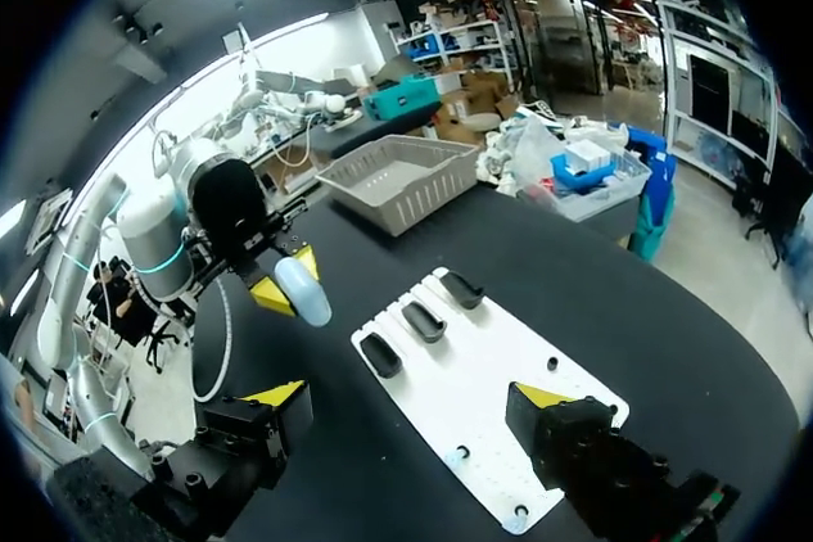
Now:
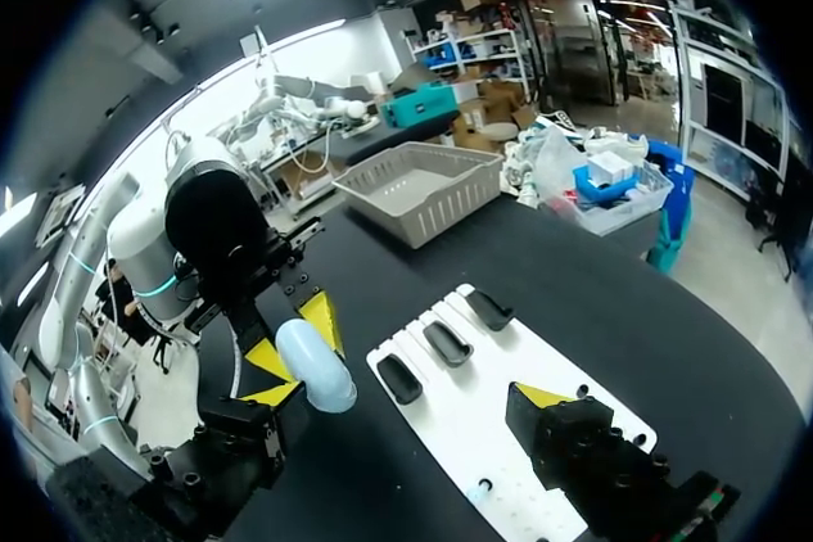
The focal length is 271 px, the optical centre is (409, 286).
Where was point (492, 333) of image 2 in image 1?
[466, 311]
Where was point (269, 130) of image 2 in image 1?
[253, 126]
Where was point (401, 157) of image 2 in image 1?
[382, 149]
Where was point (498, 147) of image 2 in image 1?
[481, 137]
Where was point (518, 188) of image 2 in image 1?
[498, 176]
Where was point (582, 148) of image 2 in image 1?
[562, 137]
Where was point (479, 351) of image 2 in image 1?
[453, 327]
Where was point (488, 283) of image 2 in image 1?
[463, 266]
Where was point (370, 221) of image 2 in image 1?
[353, 212]
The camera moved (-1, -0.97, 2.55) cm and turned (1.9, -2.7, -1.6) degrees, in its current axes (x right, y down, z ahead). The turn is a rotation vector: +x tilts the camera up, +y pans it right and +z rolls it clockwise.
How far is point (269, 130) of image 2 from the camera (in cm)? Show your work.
Same point in image 1: (253, 126)
Lens distortion: too large to triangulate
Estimated depth ≈ 282.5 cm
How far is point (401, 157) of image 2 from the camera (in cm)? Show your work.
Same point in image 1: (382, 149)
Lens distortion: too large to triangulate
Estimated depth ≈ 67.8 cm
